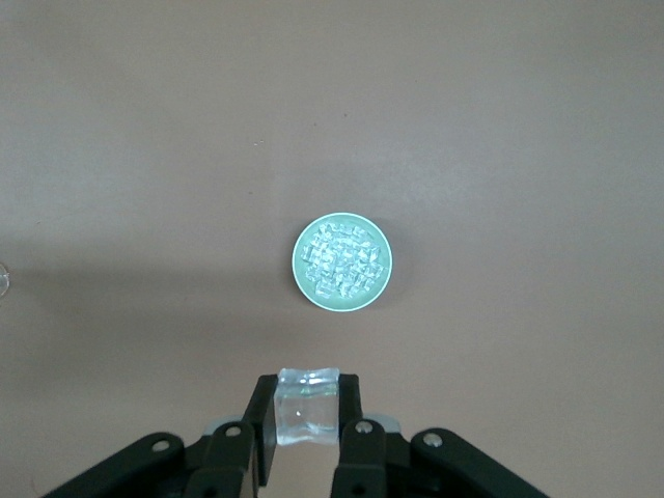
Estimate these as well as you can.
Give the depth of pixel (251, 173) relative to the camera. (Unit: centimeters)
58.7cm
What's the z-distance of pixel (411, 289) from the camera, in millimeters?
596mm
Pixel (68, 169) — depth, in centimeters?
59.1cm
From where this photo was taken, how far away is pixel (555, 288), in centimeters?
59.1cm
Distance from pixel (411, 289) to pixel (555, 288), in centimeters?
21.4cm
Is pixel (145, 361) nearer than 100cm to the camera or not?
Yes
